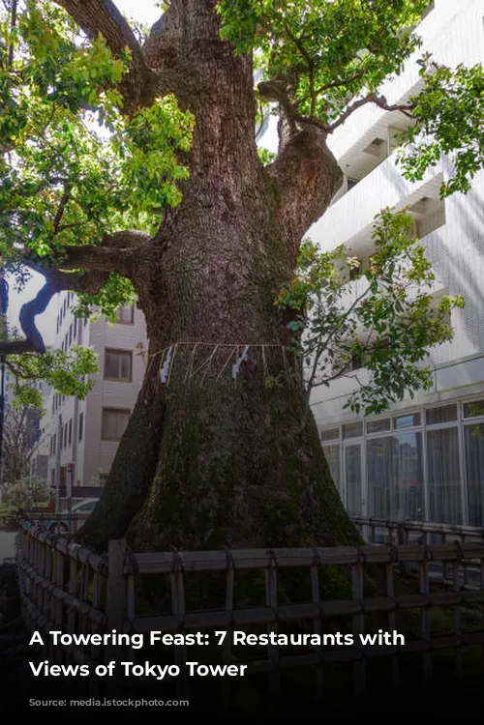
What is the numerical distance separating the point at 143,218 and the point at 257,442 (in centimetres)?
673

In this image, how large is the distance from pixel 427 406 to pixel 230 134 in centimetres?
881

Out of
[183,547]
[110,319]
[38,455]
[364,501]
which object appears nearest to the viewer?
[183,547]

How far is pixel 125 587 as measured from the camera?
162 inches

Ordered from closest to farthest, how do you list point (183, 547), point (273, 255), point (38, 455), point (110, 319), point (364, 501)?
point (183, 547) → point (273, 255) → point (110, 319) → point (364, 501) → point (38, 455)

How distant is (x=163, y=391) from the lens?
7.23 meters

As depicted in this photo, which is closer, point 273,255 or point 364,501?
point 273,255

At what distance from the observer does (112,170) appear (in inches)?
295

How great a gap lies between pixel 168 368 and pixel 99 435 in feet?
91.7

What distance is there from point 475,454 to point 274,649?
9634 millimetres

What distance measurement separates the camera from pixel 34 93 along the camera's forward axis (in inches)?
267

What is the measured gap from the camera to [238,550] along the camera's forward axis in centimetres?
444

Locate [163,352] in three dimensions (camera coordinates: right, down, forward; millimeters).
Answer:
(-822, -106, 7289)

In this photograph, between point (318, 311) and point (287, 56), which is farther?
point (287, 56)

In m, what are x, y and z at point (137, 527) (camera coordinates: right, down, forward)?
(-0.92, 1.46, 6.18)

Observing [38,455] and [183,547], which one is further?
[38,455]

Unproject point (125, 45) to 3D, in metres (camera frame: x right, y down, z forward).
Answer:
(-1.19, -3.23, 7.12)

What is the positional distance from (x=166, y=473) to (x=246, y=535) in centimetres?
98

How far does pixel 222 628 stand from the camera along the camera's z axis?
14.7 feet

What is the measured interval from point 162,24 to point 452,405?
888 cm

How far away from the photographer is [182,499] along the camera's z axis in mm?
6160

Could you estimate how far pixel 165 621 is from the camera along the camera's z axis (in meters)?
4.11

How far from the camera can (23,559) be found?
737cm
